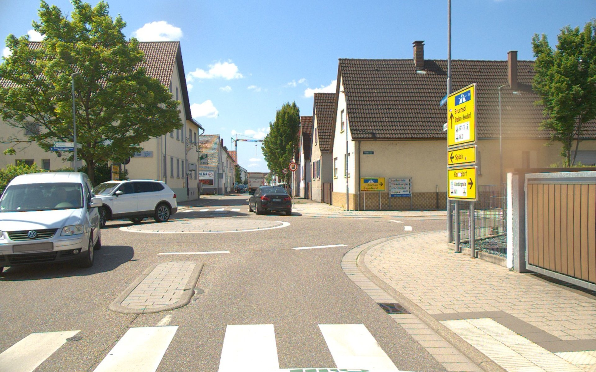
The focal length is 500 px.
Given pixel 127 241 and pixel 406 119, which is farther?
pixel 406 119

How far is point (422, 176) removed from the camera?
1105 inches

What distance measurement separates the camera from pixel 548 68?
26374 millimetres

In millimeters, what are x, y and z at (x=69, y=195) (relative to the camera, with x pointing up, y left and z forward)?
(-246, 4990, 10718)

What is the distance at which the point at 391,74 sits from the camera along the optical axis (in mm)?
31020

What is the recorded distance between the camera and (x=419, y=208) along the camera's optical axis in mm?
27855

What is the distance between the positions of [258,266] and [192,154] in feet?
154

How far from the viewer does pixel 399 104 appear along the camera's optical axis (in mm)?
29419

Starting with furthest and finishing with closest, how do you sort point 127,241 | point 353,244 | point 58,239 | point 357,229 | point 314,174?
point 314,174 → point 357,229 → point 127,241 → point 353,244 → point 58,239

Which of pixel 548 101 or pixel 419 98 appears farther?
pixel 419 98

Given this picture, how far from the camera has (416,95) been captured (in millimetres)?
29992

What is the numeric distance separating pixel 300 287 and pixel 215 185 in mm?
71925

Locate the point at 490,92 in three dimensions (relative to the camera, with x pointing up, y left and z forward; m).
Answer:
(5.26, -11.46, 30.64)

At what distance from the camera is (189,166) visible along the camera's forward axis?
5219 cm

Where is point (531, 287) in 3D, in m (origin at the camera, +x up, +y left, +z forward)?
(-1.43, -3.28, 7.20)

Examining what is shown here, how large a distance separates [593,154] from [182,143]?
1371 inches

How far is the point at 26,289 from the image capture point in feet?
25.1

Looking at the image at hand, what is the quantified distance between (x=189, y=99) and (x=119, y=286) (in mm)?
43342

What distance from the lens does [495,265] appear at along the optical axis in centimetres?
891

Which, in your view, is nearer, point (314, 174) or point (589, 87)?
point (589, 87)

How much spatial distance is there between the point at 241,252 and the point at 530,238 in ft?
19.2

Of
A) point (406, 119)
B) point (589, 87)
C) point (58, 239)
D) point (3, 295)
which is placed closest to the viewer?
point (3, 295)

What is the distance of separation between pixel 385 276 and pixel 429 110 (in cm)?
2256
